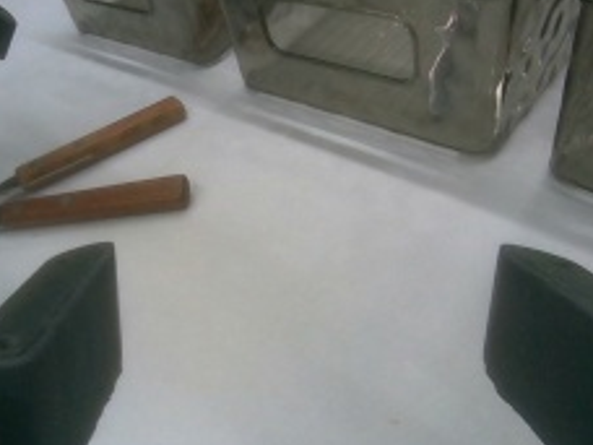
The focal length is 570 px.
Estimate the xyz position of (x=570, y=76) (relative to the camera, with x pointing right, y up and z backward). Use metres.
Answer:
(0.095, 0.050, -0.205)

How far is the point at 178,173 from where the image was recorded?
288 millimetres

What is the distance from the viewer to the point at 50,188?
298 mm

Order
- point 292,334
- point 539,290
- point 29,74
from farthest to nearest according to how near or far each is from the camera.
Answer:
point 29,74 > point 292,334 > point 539,290

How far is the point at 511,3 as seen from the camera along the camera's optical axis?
0.203 metres

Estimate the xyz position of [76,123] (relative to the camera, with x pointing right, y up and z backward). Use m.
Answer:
(-0.135, 0.061, -0.338)

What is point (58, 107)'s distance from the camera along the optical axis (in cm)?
35.5

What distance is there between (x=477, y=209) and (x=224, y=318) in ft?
0.366

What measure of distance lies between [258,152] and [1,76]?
23.6 cm

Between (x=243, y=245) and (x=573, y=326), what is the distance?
0.578 feet

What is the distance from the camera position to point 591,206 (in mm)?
228

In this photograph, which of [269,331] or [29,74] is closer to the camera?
[269,331]

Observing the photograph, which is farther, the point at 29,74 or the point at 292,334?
the point at 29,74

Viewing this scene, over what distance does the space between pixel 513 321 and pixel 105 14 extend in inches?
14.46

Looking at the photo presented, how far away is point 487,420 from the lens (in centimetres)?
17.8

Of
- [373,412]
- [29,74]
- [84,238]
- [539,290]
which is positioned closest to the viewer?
[539,290]

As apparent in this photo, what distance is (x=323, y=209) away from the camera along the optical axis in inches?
9.95

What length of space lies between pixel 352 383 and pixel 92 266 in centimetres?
13.0

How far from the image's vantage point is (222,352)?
0.210 metres

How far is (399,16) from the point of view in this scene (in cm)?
22.7

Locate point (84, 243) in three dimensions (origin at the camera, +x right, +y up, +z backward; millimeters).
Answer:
(-102, -10, -265)

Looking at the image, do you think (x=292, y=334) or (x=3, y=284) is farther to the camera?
(x=3, y=284)

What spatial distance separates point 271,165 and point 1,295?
0.141m
